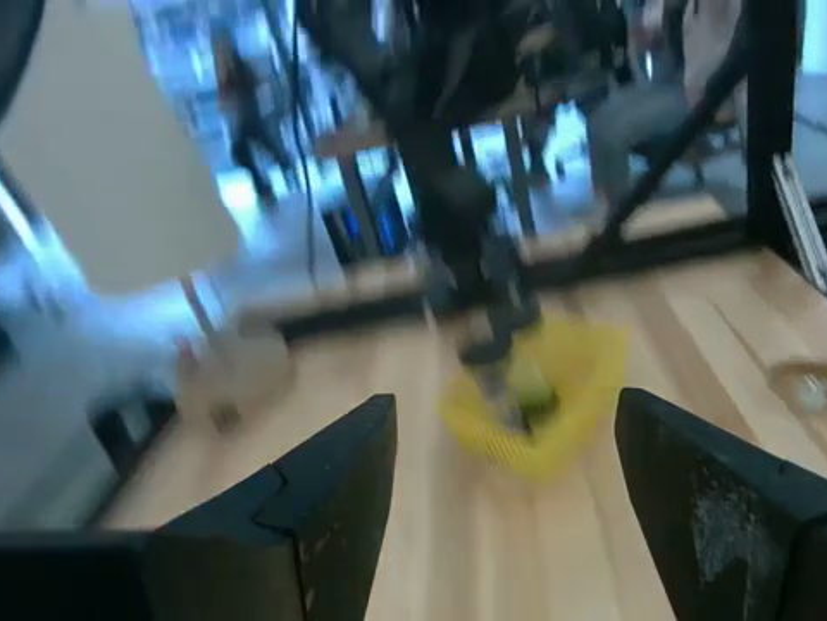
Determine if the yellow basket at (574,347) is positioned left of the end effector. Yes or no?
no
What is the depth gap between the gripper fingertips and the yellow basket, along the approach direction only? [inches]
15.3
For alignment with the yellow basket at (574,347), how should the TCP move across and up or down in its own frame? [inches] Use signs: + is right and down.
3.7, 6.0
